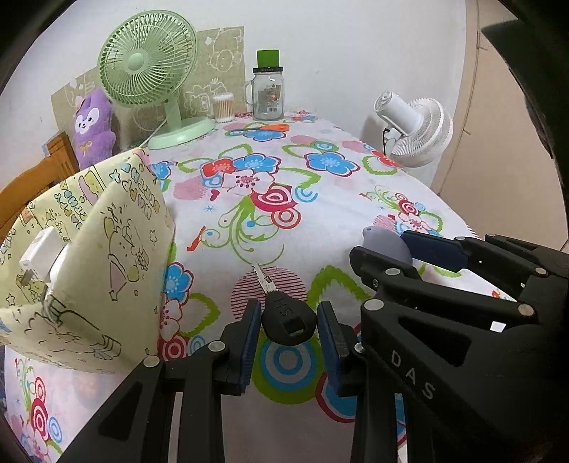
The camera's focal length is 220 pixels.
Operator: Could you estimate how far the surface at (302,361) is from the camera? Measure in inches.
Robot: 5
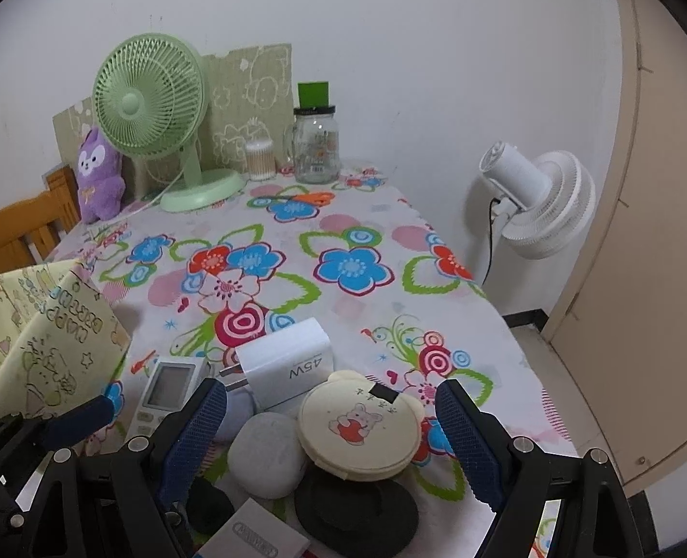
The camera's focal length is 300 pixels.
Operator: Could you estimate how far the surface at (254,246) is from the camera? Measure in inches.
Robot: 14
